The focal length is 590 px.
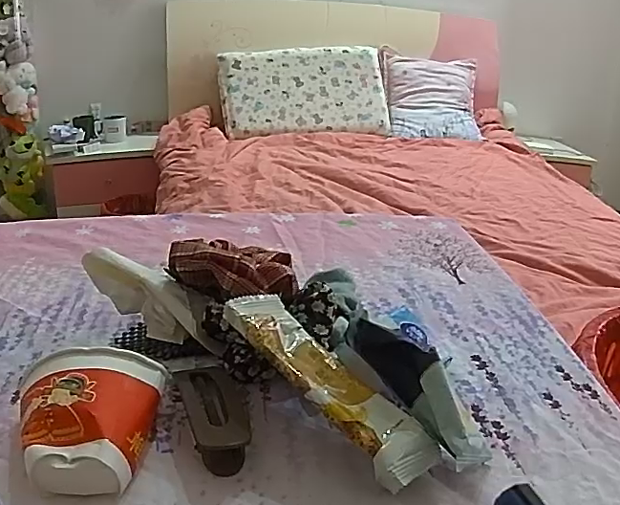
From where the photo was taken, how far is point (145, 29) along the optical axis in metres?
2.268

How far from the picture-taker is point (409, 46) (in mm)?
2466

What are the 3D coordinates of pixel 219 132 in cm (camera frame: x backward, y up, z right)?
(-212.2, 44.6, -32.6)

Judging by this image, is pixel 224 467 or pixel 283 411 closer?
pixel 224 467

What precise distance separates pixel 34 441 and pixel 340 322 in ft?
0.708

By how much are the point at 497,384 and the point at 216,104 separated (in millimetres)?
2110

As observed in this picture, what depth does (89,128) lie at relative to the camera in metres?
2.221

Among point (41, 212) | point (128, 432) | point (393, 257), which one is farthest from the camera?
point (41, 212)

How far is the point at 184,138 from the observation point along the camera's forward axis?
6.673 ft

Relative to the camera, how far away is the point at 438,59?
8.238 ft

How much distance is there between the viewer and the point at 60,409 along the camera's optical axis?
28.6cm

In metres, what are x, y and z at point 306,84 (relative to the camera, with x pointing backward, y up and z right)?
(-2.264, 0.664, -0.006)

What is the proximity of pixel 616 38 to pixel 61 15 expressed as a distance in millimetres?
2754

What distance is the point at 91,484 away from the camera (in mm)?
267

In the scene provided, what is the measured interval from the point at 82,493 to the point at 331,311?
19.9 cm

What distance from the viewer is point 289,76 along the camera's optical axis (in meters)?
2.254

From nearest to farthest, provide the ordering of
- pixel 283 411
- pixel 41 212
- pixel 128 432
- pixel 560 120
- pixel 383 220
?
pixel 128 432, pixel 283 411, pixel 383 220, pixel 41 212, pixel 560 120

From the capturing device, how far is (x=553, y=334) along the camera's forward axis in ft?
1.534

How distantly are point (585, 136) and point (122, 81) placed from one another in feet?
7.768

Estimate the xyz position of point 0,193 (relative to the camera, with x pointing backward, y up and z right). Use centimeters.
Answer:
(-222.8, 28.2, -128.7)

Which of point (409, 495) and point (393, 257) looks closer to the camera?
point (409, 495)

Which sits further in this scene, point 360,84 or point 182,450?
point 360,84

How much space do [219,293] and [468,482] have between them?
0.197 meters
